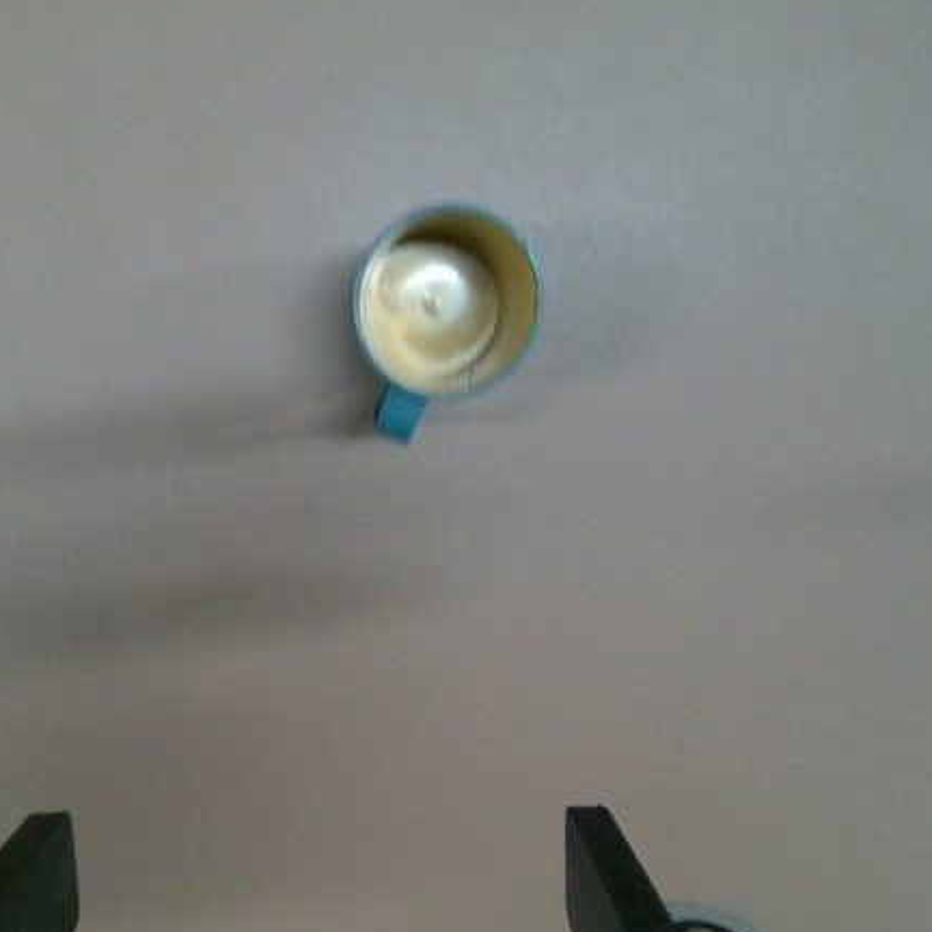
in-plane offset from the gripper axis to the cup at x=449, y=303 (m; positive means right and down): 0.05, -0.14
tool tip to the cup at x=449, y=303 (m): 0.34
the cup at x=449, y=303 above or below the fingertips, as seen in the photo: above
